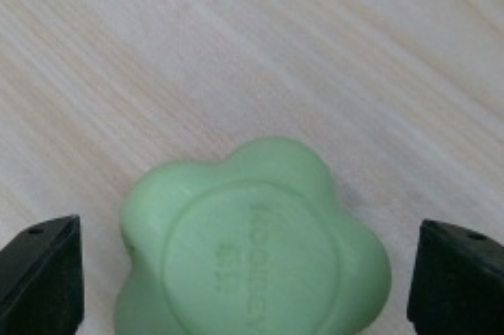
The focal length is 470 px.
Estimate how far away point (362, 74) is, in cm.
14.8
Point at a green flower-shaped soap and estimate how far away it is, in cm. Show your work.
Position in the image: (256, 282)
Edges: (121, 219), (374, 315)
Size in pixels = sqrt((374 - 121)^2 + (315 - 219)^2) = 271 px
Physical size: about 6.2 cm
Depth = focal length * physical size / size in pixels = 470 * 6.2 / 271 = 10.8 cm
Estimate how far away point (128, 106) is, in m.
0.145
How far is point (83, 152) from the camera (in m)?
0.143
